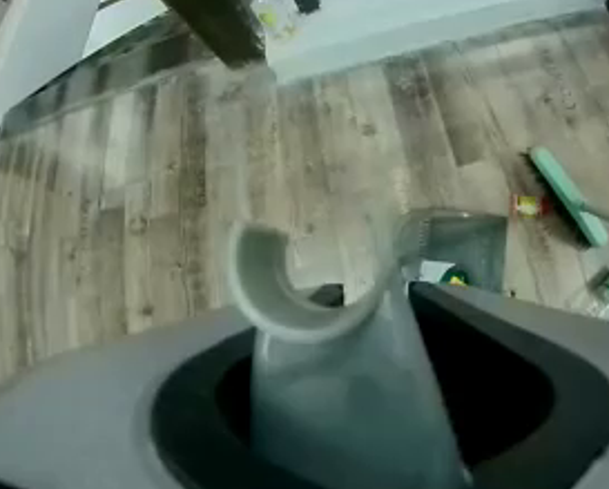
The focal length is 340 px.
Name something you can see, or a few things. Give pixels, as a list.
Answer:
- grey dustpan handle (313, 374)

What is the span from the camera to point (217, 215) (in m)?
0.91

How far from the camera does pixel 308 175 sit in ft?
2.75

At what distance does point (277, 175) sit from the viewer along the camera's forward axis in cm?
86.6

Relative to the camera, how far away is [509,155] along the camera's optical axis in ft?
2.24

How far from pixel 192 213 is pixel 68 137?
70.1cm

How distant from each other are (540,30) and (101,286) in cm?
149.7

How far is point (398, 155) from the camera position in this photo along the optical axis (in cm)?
77.0

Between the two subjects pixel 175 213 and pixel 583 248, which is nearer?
pixel 583 248

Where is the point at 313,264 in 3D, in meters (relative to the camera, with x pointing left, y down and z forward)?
(-0.021, 0.048, 0.821)

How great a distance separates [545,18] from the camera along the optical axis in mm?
643

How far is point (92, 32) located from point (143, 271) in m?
2.10

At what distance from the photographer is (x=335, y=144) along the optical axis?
822 millimetres

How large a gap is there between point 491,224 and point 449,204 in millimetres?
106

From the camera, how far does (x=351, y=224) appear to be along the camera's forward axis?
31.43 inches

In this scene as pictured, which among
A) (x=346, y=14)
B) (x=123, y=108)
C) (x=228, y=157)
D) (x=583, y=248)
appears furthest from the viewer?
(x=123, y=108)

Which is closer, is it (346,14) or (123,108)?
(346,14)

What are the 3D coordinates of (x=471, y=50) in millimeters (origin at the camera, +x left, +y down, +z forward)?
(-443, -496, 713)
